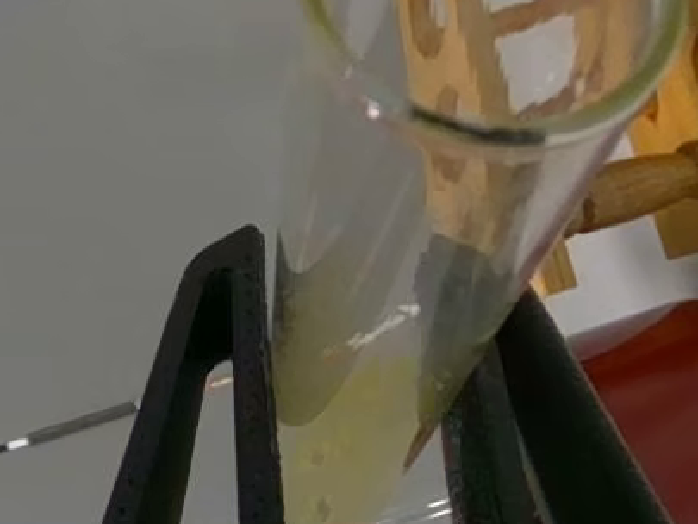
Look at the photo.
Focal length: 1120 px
the spot at pixel column 631, row 202 depth estimate: 10 inches.
dist the spot at pixel column 676, row 509 to the spot at pixel column 135, row 99: 11 inches.
the spot at pixel column 104, row 145 depth estimate: 17 inches.
the spot at pixel column 226, row 7 or the spot at pixel column 676, row 509 in front: The spot at pixel column 676, row 509.
measured depth of the spot at pixel column 168, row 290: 17 inches.
the spot at pixel column 2, row 314 depth from viewpoint: 17 inches.
line length the spot at pixel column 168, row 290 to the spot at pixel column 226, row 7: 5 inches.
